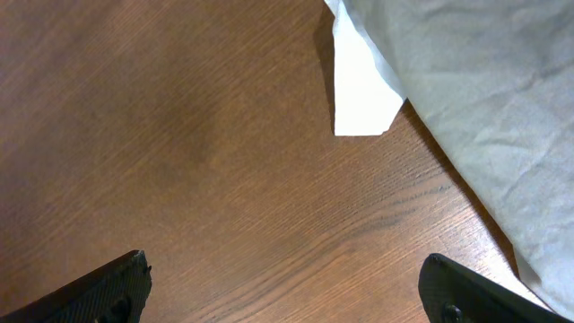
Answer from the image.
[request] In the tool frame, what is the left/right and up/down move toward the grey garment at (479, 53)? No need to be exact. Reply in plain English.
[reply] Correction is 14 centimetres right and 6 centimetres up.
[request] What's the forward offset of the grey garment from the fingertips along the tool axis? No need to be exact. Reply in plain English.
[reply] I'd say 15 centimetres.
